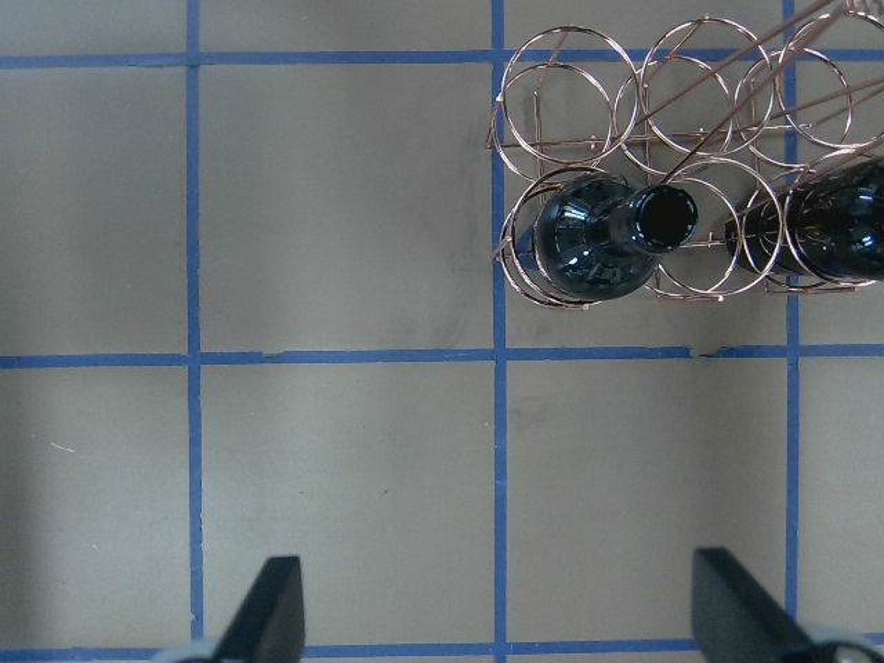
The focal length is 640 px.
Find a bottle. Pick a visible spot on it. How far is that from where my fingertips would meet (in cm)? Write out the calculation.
Where the fingertips would meet: pixel (493, 568), depth ≈ 16.0 cm
Bottle: pixel (602, 234), depth ≈ 31.6 cm
Ahead = object depth - fingertip depth = 31.6 - 16.0 = 15.6 cm
Right of the fingertips ≈ 6.5 cm
Down from the fingertips ≈ -10.6 cm
Total distance = sqrt(ahead^2 + right^2 + down^2) = sqrt(15.6^2 + 6.5^2 + (-10.6)^2) = 19.9 cm
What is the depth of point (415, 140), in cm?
51.1
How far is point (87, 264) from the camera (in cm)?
50.8
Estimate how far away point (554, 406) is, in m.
0.516
